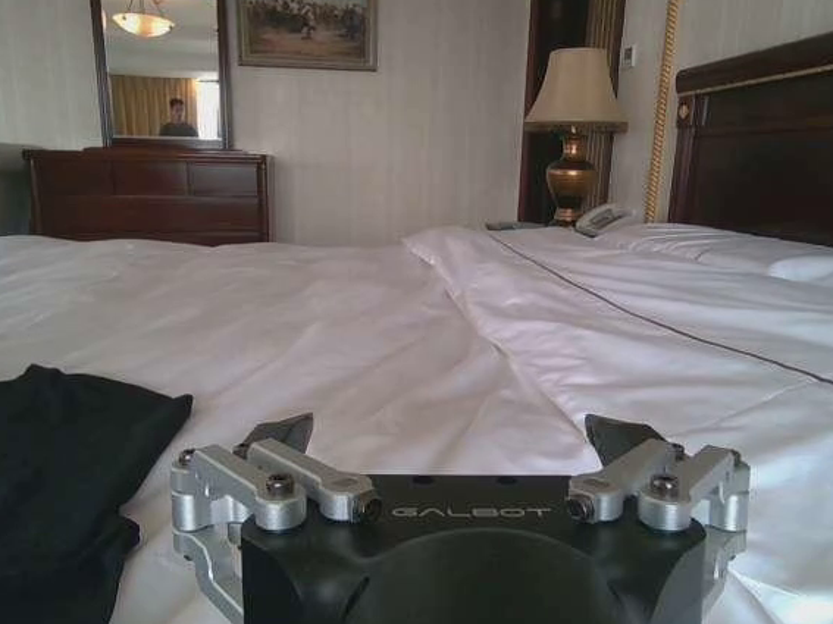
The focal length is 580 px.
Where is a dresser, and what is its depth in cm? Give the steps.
Position in the image: (177, 194)
Edges: (33, 196), (269, 196)
Apparent span = 269 − 33 = 236 px
Real span ≈ 116.1 cm
Depth = focal length × real span / apparent span = 580 × 116.1 / 236 = 285.3 cm
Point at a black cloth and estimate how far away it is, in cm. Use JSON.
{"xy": [59, 447], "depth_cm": 47.4}
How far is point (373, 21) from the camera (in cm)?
339.1
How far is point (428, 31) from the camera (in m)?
3.468
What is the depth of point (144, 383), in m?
0.608
